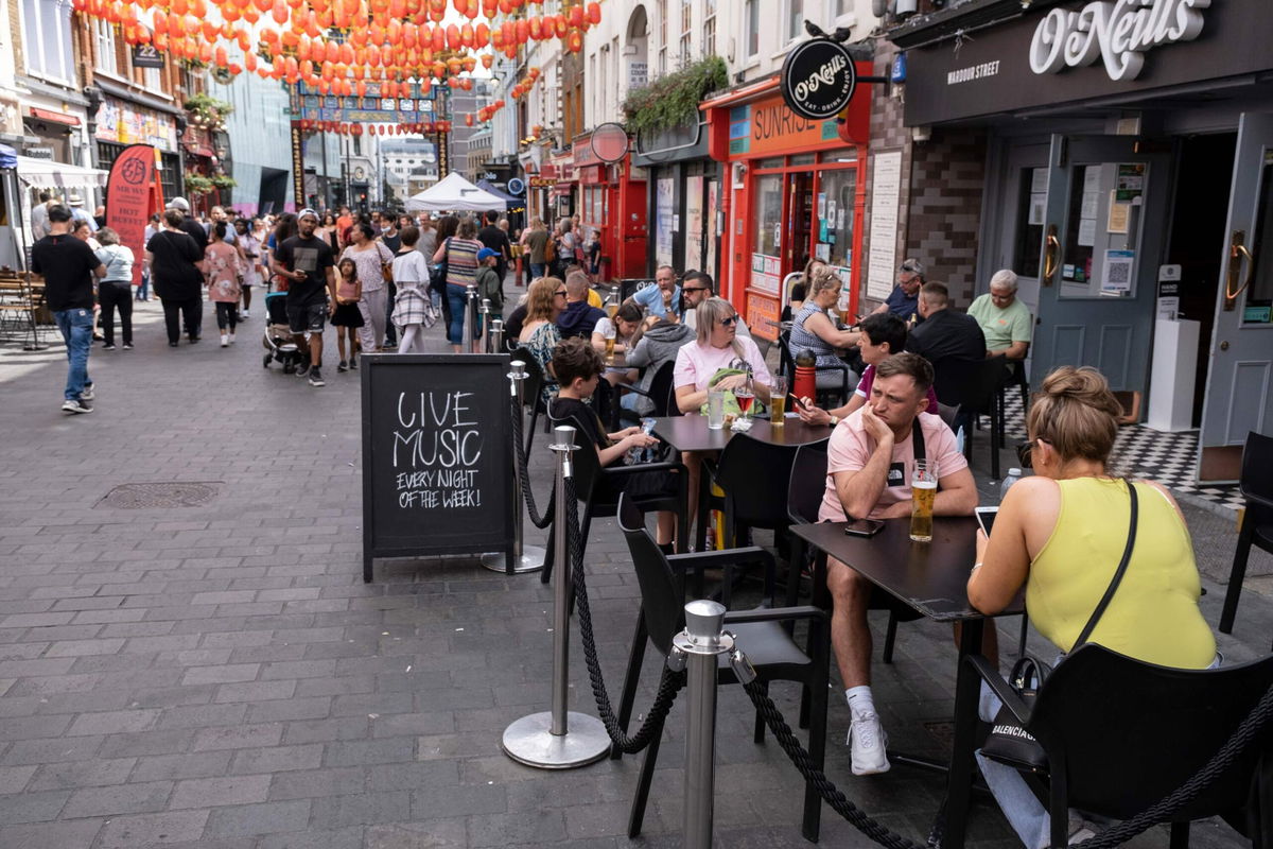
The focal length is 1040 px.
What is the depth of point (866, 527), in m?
3.77
